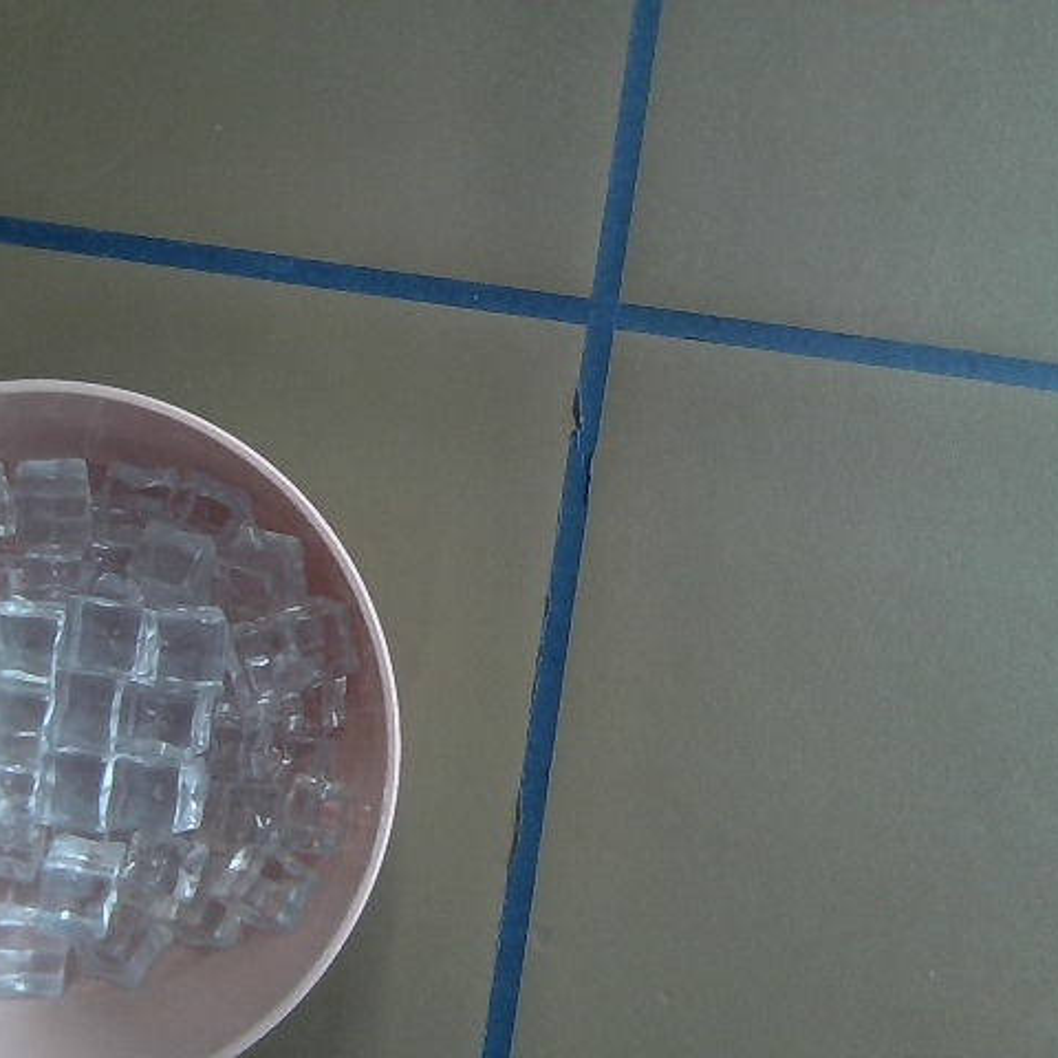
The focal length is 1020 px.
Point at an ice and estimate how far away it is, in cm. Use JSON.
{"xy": [25, 957], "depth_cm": 32.4}
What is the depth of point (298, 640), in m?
0.322
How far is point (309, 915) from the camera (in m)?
0.316
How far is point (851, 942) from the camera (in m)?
0.373
